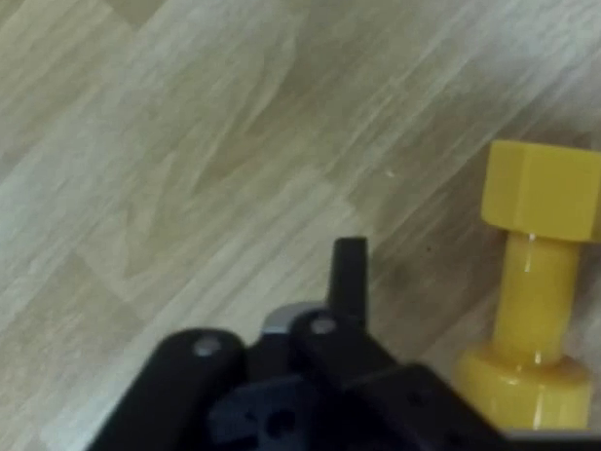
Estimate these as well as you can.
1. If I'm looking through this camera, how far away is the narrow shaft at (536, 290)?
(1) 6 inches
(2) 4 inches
1
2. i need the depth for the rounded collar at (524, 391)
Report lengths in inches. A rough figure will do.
6 inches
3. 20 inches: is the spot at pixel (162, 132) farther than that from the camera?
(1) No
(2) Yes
1
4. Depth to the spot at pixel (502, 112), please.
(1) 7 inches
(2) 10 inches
1
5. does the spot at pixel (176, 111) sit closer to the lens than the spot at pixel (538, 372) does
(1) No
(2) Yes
1
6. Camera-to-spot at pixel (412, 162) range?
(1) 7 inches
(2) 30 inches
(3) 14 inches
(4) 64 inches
1
